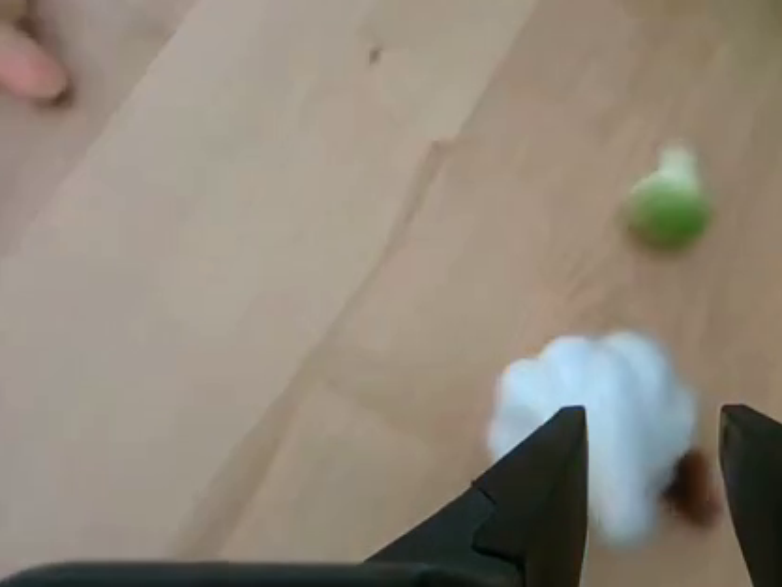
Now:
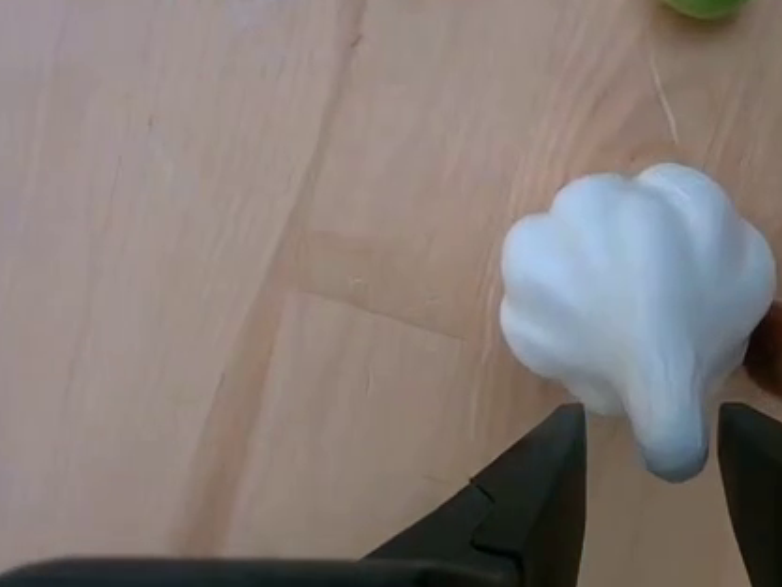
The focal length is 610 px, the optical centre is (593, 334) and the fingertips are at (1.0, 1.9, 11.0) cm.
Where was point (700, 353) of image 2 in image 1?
[642, 467]
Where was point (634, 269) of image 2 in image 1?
[600, 404]
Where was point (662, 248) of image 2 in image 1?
[622, 392]
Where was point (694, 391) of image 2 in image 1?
[640, 495]
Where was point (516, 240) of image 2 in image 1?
[509, 375]
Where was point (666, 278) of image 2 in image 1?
[623, 413]
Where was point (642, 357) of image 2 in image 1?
[601, 466]
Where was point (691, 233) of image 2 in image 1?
[642, 383]
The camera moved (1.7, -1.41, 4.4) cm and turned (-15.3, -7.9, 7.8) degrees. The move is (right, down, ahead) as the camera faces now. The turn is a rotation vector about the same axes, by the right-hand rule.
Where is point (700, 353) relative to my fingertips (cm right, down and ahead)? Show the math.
Same point in image 1: (642, 467)
Lens distortion: small
Without the rotation = (642, 467) rotated by (15.3, 7.9, -7.8) degrees = (733, 290)
Disparity in y = 290 − 353 = -63 px
Pixels from centre = 290 − 334 = -44 px
Depth = (focal length × move down − pixels from centre × move ahead) / disparity = (610 × (-1.41) − (-44) × 4.4) / (-63) = (-860.1 − (-193.6)) / (-63) = -666.5 / (-63) = 10.6 cm
Right of the camera = (x − centre x) × depth / focal length = (700 − 593) × 10.6 / 610 = 1.9 cm
Down from the camera = (y − centre y) × depth / focal length = (353 − 334) × 10.6 / 610 = 0.3 cm
Offset = (right, down, depth) − fingertips = (1.9, 0.3, 10.6) − (1.0, 1.9, 11.0) = (0.9, -1.6, -0.4) cm
Is that point where the fingertips would close? maybe
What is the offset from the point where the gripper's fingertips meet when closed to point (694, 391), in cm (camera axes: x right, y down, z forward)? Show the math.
Same point in image 1: (640, 495)
Lens distortion: small
Without the rotation = (640, 495) rotated by (15.3, 7.9, -7.8) degrees = (734, 317)
Disparity in y = 317 − 391 = -74 px
Pixels from centre = 317 − 334 = -17 px
Depth = (focal length × move down − pixels from centre × move ahead) / disparity = (610 × (-1.41) − (-17) × 4.4) / (-74) = (-860.1 − (-74.8)) / (-74) = -785.3 / (-74) = 10.6 cm
Right of the camera = (x − centre x) × depth / focal length = (694 − 593) × 10.6 / 610 = 1.8 cm
Down from the camera = (y − centre y) × depth / focal length = (391 − 334) × 10.6 / 610 = 1.0 cm
Offset = (right, down, depth) − fingertips = (1.8, 1.0, 10.6) − (1.0, 1.9, 11.0) = (0.8, -0.9, -0.4) cm
Is that point where the fingertips would close? yes
